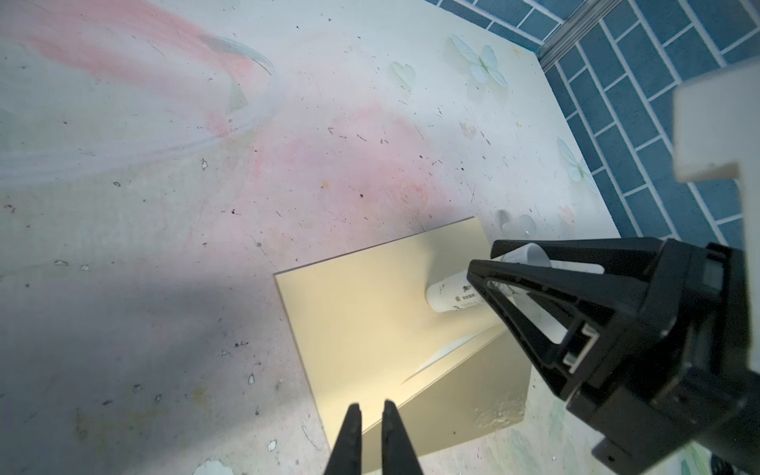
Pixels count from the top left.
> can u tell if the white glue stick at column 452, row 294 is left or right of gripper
right
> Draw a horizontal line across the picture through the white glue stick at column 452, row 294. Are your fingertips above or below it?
below
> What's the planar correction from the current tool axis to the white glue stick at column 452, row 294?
66 mm right and 27 mm down
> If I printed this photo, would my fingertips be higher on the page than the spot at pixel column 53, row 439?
yes
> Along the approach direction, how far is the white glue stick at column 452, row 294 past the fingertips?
111 mm
